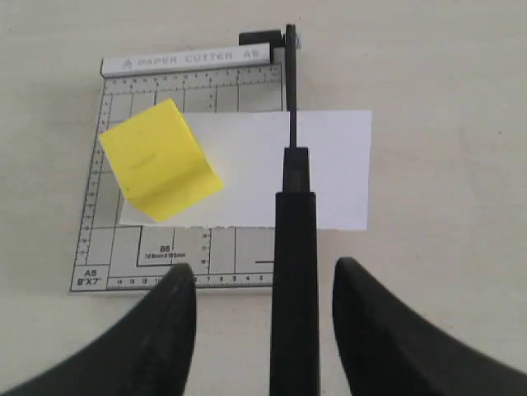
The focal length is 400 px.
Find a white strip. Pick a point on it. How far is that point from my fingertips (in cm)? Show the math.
Where the fingertips would meet: pixel (260, 287), depth ≈ 12.0 cm
White strip: pixel (245, 55), depth ≈ 40.0 cm
Ahead = object depth − fingertip depth = 40.0 − 12.0 = 28.0 cm
Right of the fingertips ≈ -1.5 cm
Down from the fingertips ≈ -15.4 cm
Total distance = √(ahead² + right² + down²) = √(28.0² + (-1.5)² + (-15.4)²) = 32.0 cm
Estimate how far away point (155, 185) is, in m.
0.29
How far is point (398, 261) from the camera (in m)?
0.34
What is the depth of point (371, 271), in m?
0.34
